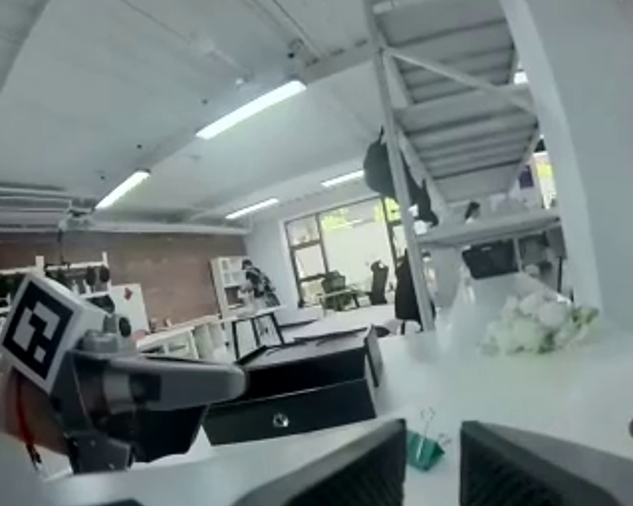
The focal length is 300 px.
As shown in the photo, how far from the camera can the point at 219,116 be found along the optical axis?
273.0 centimetres

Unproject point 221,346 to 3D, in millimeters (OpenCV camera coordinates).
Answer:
(-1668, 1532, 5195)

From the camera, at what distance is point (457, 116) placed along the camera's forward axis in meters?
0.958

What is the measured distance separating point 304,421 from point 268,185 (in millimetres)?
4952

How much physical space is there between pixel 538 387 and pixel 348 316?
1836mm

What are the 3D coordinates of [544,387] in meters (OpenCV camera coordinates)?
(0.262, 0.166, 0.264)

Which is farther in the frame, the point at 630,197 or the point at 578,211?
the point at 578,211

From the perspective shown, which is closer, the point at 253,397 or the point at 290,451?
the point at 290,451

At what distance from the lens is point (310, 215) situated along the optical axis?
5231mm

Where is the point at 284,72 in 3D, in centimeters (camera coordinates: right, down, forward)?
(-38.5, -167.7, 274.4)

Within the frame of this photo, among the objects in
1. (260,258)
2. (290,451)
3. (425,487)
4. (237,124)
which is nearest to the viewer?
(425,487)

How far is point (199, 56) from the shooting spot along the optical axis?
7.867ft

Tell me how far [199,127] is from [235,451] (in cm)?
303.5

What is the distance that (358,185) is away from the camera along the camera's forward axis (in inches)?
189.96

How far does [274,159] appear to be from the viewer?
4.642 metres

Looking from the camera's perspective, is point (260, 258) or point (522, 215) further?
point (260, 258)

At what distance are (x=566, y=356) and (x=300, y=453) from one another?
15.34 inches

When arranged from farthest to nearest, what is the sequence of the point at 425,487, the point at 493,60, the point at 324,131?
the point at 324,131 → the point at 493,60 → the point at 425,487

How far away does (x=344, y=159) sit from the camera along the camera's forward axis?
4.531 m

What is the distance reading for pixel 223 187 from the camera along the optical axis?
17.510 ft

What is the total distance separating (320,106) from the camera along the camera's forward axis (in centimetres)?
335.9

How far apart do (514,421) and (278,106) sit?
3.600 meters

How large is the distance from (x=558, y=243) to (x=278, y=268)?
461.2cm
